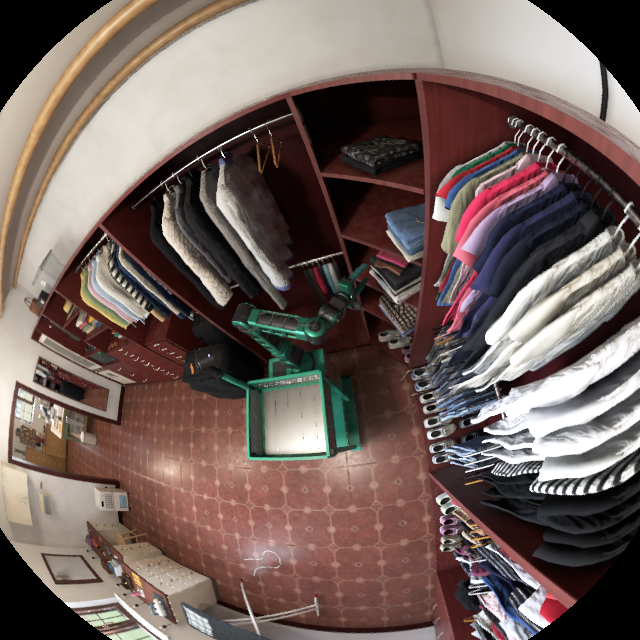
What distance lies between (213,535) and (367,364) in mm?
2683

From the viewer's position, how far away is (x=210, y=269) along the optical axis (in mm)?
1186

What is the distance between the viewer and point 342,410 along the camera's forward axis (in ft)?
5.89

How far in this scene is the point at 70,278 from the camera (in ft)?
3.54

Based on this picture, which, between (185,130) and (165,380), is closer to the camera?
(185,130)

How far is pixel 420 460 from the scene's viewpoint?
1.57 meters

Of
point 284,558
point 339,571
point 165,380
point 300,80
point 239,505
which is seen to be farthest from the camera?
point 165,380

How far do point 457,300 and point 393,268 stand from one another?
380 millimetres

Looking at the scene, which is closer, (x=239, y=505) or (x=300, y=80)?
(x=300, y=80)

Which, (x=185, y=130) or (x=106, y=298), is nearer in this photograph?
(x=185, y=130)

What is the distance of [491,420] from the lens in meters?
1.38

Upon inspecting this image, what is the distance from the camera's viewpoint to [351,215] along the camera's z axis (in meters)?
1.09

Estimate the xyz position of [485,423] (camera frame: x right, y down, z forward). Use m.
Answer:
(1.404, 0.878, 1.458)

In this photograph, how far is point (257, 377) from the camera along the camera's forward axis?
2.15m

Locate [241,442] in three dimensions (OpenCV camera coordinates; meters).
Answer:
(-0.833, 1.299, 2.105)

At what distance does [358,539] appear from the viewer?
1342 millimetres

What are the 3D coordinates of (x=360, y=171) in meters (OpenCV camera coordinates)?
(0.143, -0.523, 0.685)

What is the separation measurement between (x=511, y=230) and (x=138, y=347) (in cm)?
273.5

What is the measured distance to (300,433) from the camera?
1.20 m

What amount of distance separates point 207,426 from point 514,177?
3100 millimetres

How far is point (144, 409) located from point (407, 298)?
393.0 cm

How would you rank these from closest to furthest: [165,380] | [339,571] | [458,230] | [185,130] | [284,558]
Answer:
[458,230], [185,130], [339,571], [284,558], [165,380]

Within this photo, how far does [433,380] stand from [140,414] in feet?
13.46
